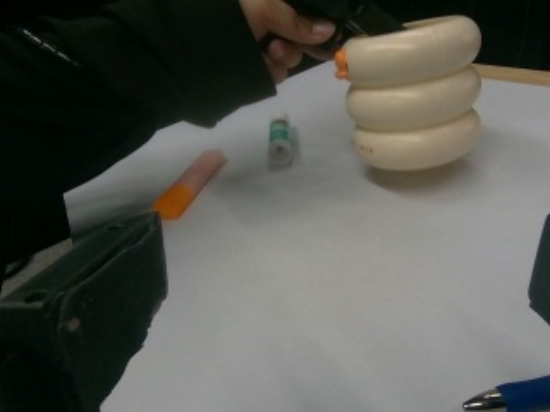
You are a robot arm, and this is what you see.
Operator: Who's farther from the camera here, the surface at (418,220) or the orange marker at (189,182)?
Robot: orange marker at (189,182)
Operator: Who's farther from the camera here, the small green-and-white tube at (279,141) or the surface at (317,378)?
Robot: small green-and-white tube at (279,141)
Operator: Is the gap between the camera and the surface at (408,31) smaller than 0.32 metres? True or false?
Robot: true
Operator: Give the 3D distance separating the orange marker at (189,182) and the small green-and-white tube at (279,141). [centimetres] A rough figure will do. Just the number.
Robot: 10
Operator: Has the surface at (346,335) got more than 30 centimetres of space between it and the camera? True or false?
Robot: false
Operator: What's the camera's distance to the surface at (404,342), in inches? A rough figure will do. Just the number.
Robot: 8
